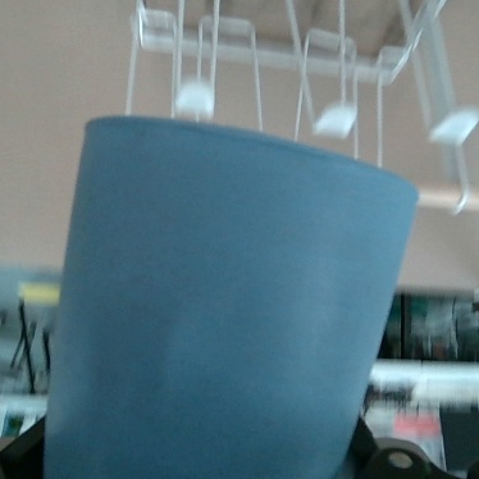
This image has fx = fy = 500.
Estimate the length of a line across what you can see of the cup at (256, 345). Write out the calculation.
Real size ≈ 7.3 cm
Endpoints: (56, 317), (373, 362)
Size in the image = √((373 - 56)² + (362 - 317)²) = 320 px
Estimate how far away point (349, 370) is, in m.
0.110
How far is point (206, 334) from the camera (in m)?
0.092
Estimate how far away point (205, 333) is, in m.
0.092
